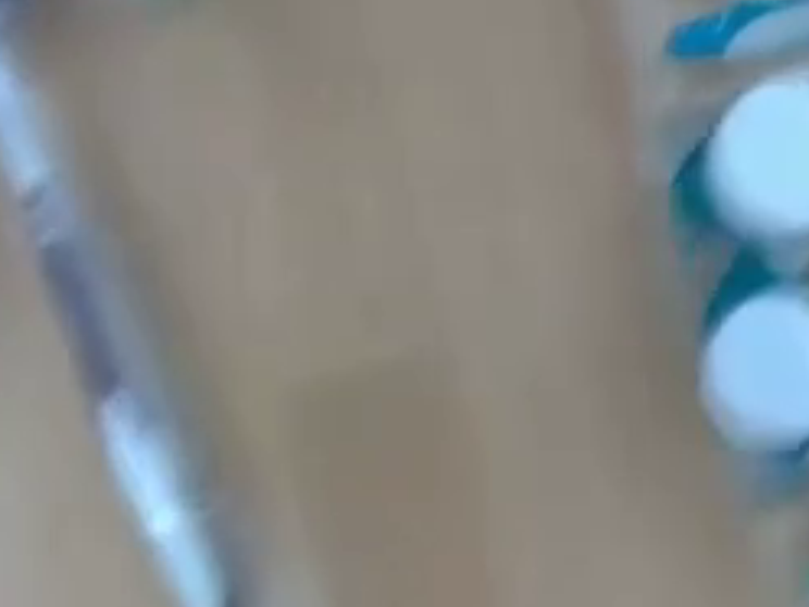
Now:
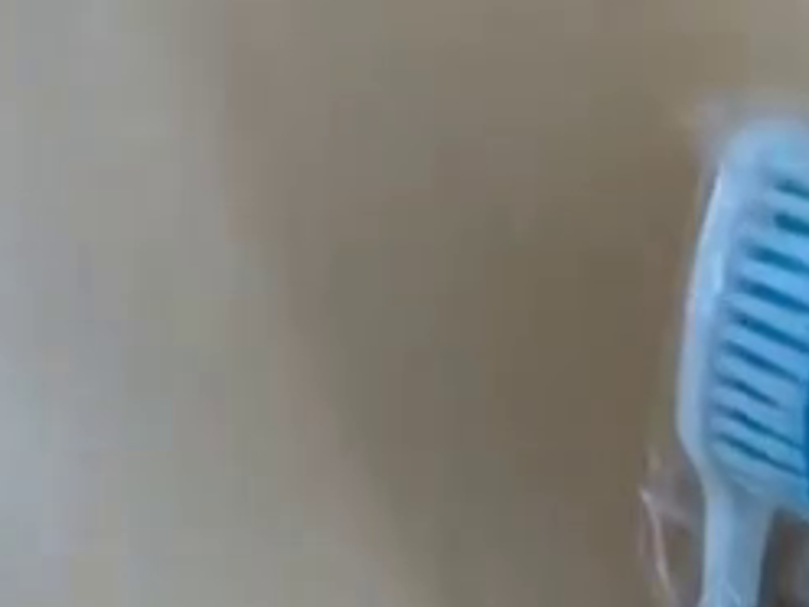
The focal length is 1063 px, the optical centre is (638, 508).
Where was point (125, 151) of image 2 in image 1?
out of view
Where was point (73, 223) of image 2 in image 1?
out of view
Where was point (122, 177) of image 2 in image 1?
out of view
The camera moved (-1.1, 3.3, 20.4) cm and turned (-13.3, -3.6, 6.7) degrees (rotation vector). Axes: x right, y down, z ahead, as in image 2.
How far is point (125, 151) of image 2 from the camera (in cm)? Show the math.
In image 1: out of view, so can't triangulate
Estimated depth ~ 8.7 cm
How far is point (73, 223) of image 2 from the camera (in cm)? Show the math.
In image 1: out of view, so can't triangulate
Estimated depth ~ 9.0 cm
